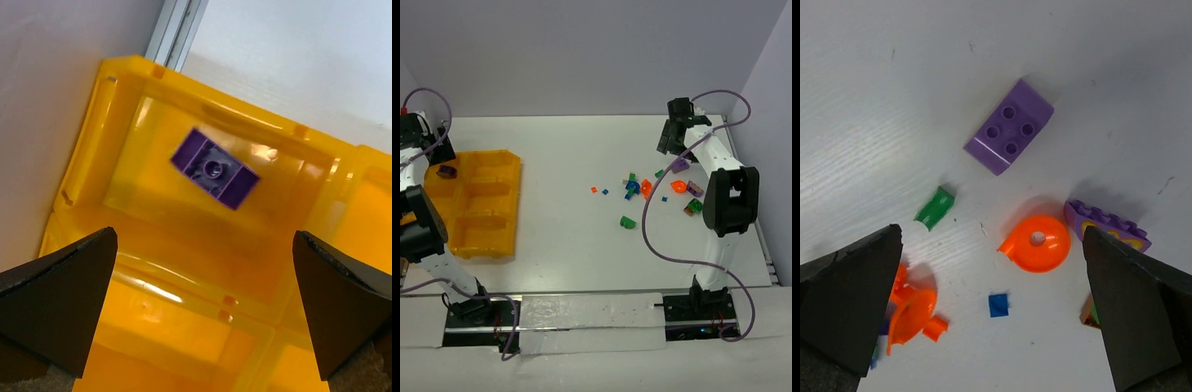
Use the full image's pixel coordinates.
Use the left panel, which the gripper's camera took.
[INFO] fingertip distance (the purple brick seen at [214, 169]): 84 mm
